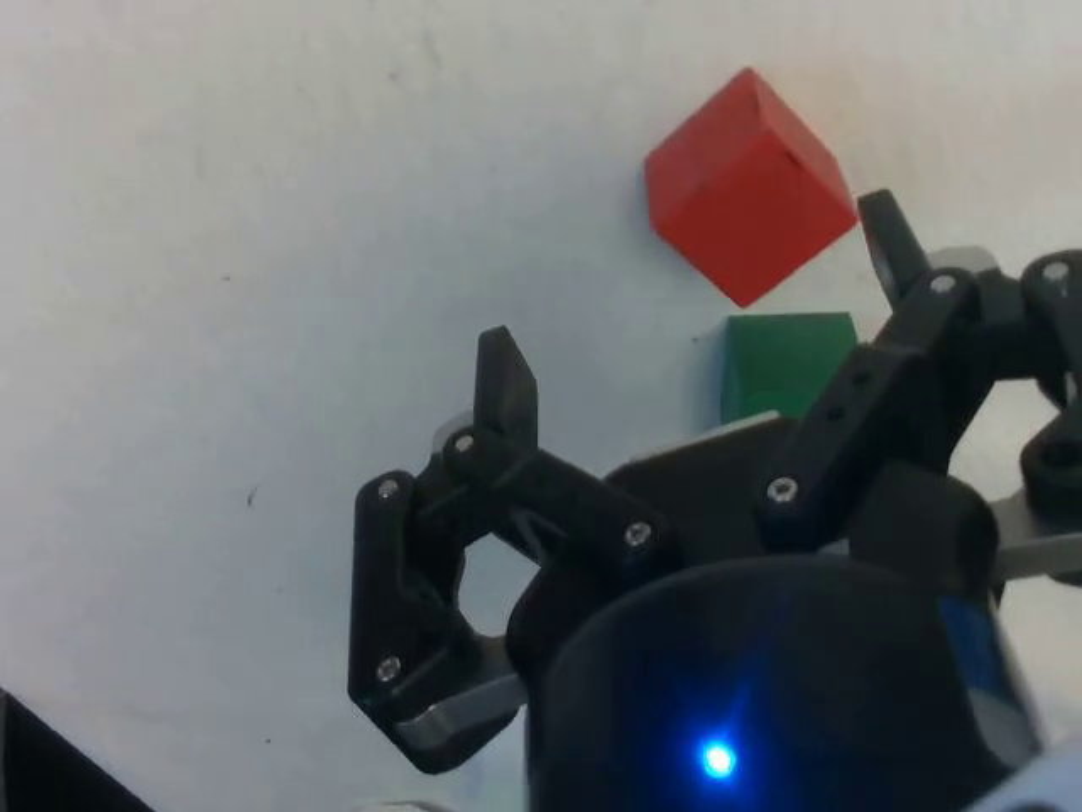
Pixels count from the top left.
How wide is the red block at (x=749, y=193), for grasping purposes, in mm?
62 millimeters
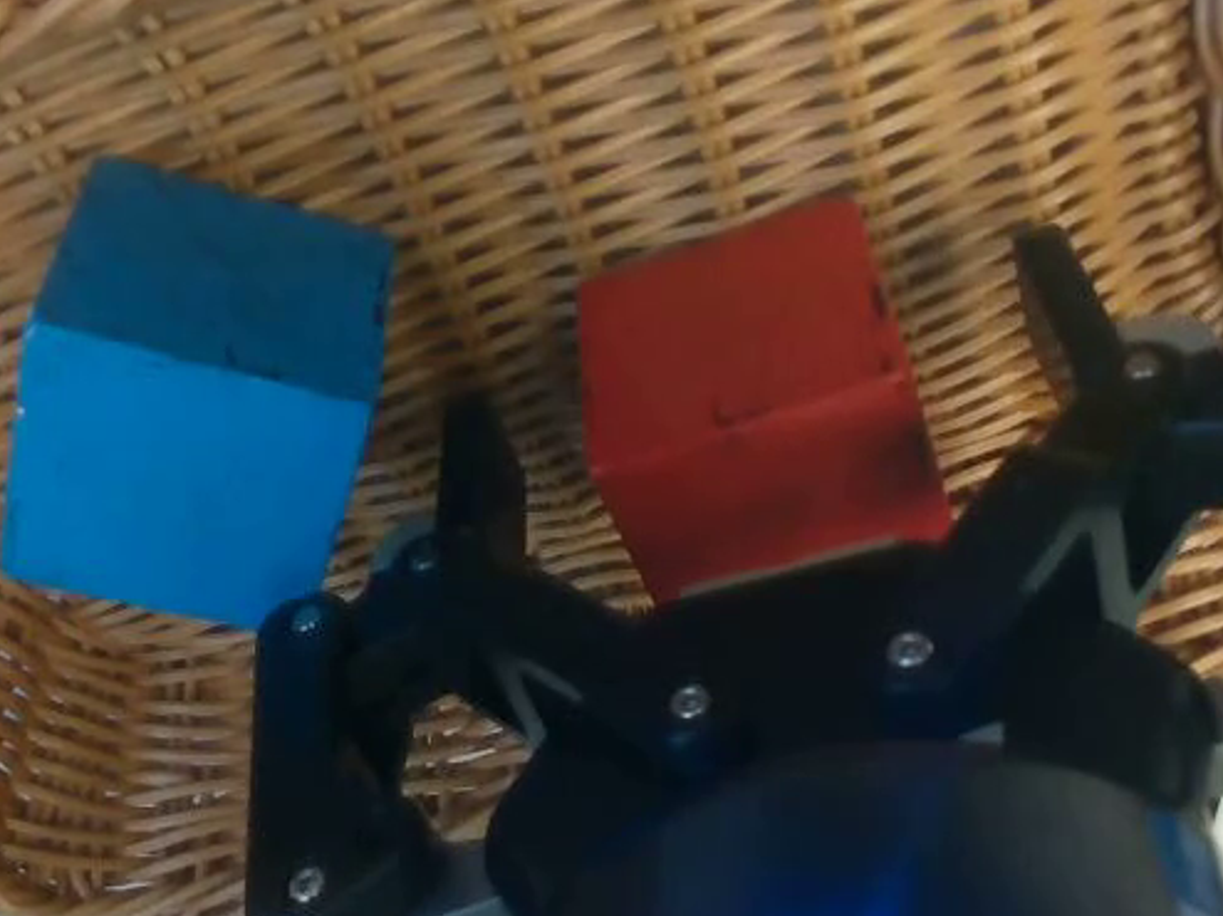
How wide is the blue block at (x=204, y=340), for grasping purposes, in mm?
48 millimeters
